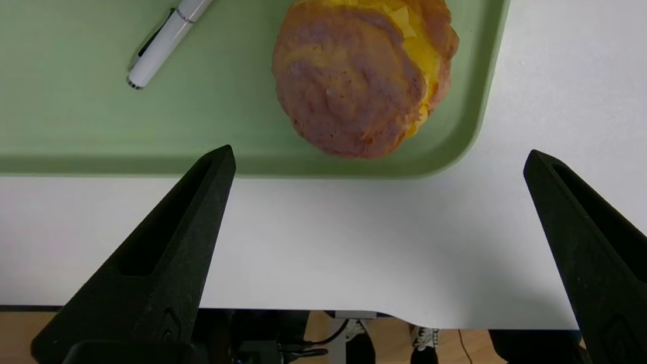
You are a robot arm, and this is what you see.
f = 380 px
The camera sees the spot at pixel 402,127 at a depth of 147 mm.
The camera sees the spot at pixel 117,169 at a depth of 226 mm.
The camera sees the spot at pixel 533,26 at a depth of 170 mm.
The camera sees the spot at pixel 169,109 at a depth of 206 mm.
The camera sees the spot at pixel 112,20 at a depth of 181 mm.
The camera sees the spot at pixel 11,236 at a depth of 273 mm.
